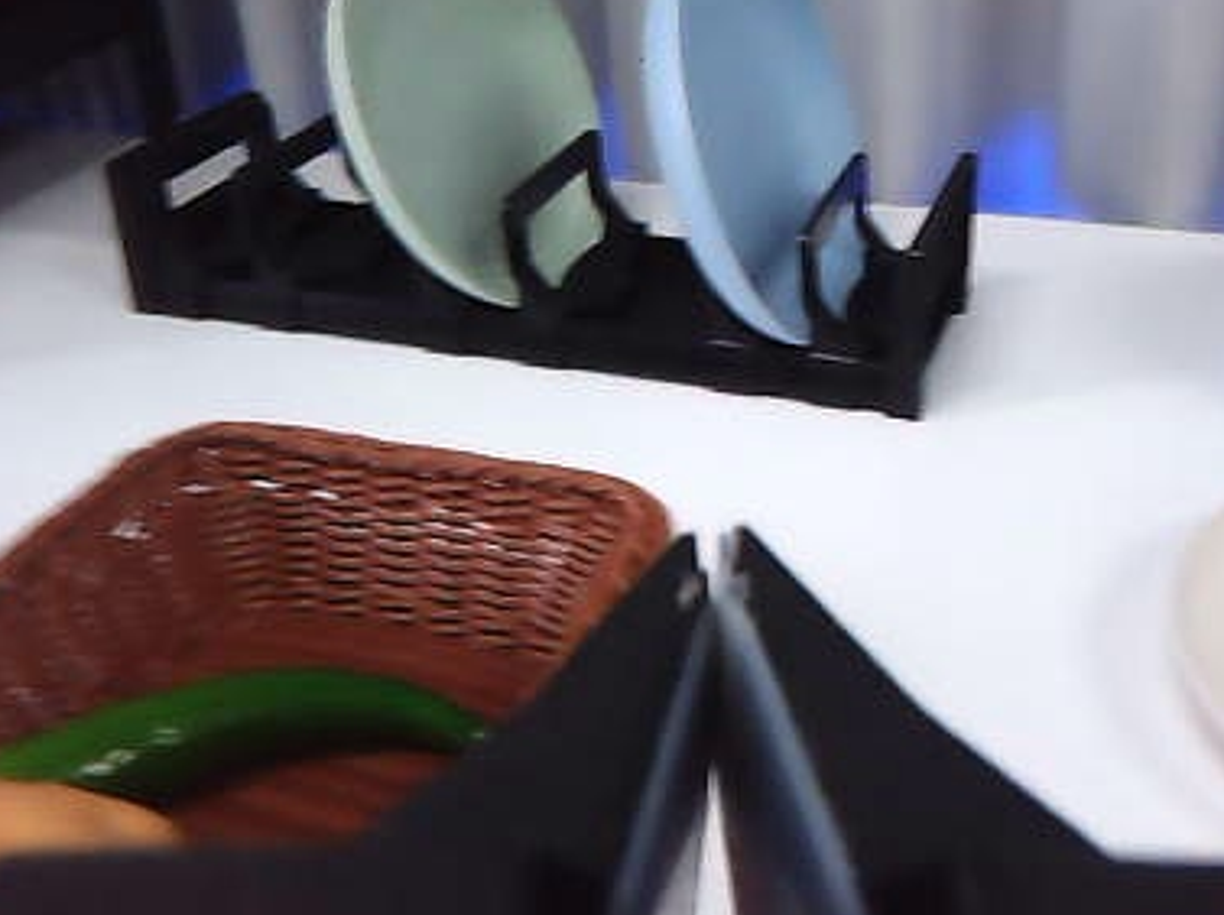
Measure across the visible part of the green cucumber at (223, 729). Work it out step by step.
True size ≈ 2.6 cm
Edges: (214, 679), (231, 772)
Size in pixels = √((231 − 214)² + (772 − 679)²) = 95 px
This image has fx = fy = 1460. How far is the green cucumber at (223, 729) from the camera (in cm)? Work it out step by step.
Distance from the camera = focal length × true size ÷ size in pixels = 1460 × 2.6 ÷ 95 = 40.0 cm
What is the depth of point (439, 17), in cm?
70.8
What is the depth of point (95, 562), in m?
0.464
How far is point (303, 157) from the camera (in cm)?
75.0
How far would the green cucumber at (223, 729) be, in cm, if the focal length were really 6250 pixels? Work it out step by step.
Distance from the camera = focal length × true size ÷ size in pixels = 6250 × 2.6 ÷ 95 = 171.1 cm
